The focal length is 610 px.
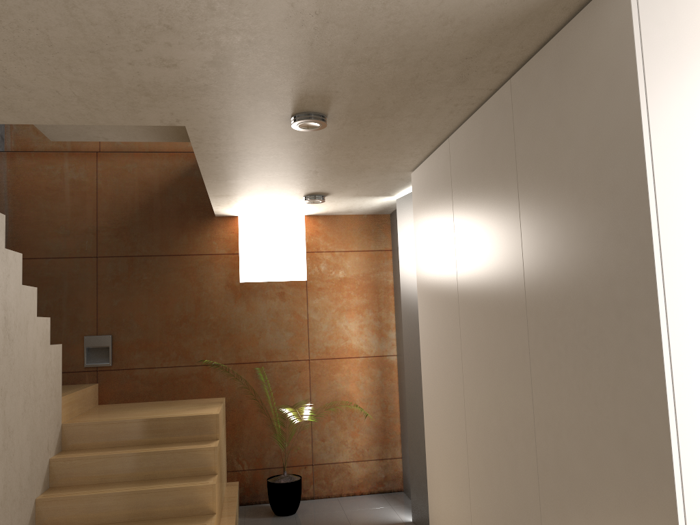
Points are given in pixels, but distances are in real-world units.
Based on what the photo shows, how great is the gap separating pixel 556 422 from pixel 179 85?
6.46 ft

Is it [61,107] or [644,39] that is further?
[61,107]

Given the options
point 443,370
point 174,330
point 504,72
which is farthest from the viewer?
point 174,330

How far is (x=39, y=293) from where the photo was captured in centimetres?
513

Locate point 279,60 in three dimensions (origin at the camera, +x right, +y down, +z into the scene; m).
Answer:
(-0.27, -0.76, 2.28)

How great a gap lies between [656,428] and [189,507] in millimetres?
2968

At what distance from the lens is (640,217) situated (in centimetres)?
170

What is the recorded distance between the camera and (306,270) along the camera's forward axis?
552 centimetres

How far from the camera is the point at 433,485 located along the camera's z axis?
12.3 ft

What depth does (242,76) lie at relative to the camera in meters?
2.42

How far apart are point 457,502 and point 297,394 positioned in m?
2.34

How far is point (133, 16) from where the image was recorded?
192cm

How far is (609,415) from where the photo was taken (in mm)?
1871

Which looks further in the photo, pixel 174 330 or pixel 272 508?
pixel 174 330

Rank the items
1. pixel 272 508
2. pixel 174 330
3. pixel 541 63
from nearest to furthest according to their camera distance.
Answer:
pixel 541 63 < pixel 272 508 < pixel 174 330

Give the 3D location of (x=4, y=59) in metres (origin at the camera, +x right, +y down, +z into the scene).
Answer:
(-1.24, -0.73, 2.18)

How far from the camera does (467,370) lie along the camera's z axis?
122 inches

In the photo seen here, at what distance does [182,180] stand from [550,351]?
159 inches

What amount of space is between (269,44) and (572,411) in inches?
65.5

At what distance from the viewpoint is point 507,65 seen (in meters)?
2.41

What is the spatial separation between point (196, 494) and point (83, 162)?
3.11 metres

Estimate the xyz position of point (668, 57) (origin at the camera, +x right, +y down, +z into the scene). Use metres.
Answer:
(0.90, -0.58, 1.72)
